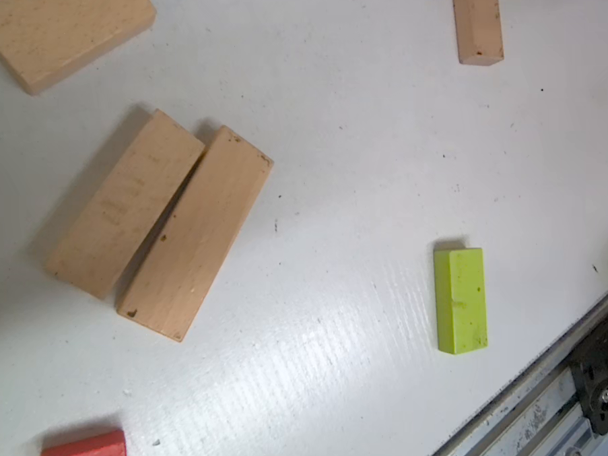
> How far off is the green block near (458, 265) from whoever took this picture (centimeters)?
Approximately 27.5 cm.
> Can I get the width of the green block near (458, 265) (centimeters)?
Something like 3.2 cm.
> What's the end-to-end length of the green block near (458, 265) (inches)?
Around 2.3 in, longest side.
